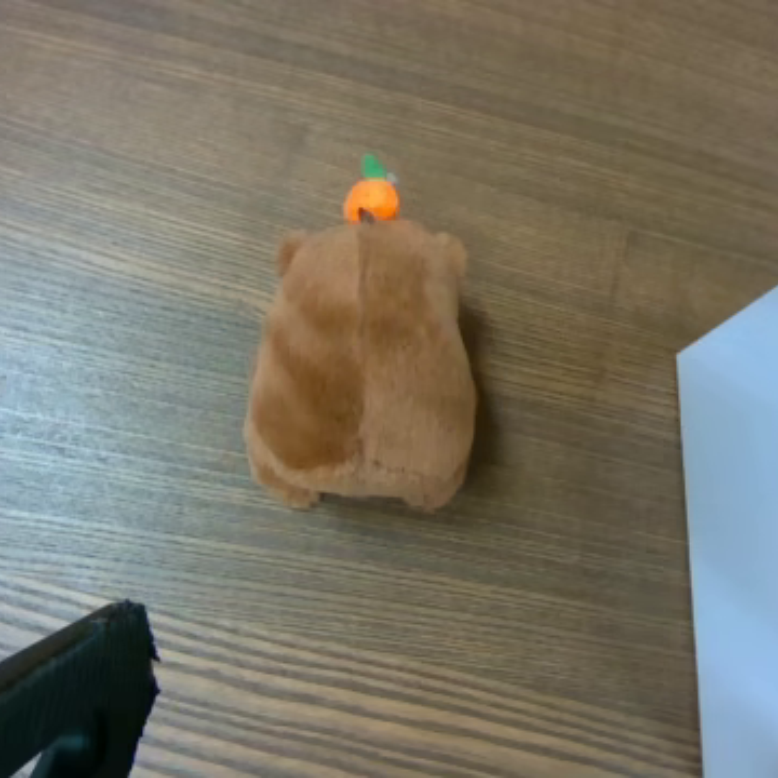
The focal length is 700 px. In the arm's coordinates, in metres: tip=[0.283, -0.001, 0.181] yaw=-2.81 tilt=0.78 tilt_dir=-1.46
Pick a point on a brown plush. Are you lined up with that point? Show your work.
Brown plush: pixel (364, 390)
Going straight down, the gripper lands at: (382, 619)
Error right in the image ≈ -0.015 m
Error up in the image ≈ 0.068 m
Image right, in the arm's axes = (cos(yaw), sin(yaw)) = (cos(-2.81), sin(-2.81)) = (-0.946, -0.326)
Image up, in the arm's axes = (-sin(yaw), cos(yaw)) = (0.326, -0.946)
Move = error right · image right + error up · image up = -0.015 · (-0.946, -0.326) + 0.068 · (0.326, -0.946) = (0.036, -0.059) m
Goal = tip + move = (0.283, -0.001) + (0.036, -0.059) = (0.319, -0.060) m
Length of the move = √(0.036² + (-0.059)²) = 0.069 m
Lined up (within 0.02 m)? 0.069 ≥ 0.02, so no
